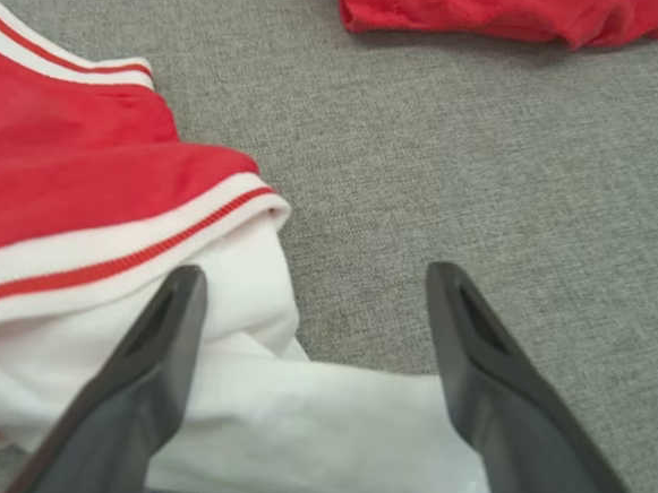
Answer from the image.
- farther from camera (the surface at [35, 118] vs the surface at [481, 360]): the surface at [35, 118]
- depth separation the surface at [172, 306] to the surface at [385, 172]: 7.7 centimeters
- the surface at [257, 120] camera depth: 17.1 centimeters
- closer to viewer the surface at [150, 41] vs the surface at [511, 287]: the surface at [511, 287]
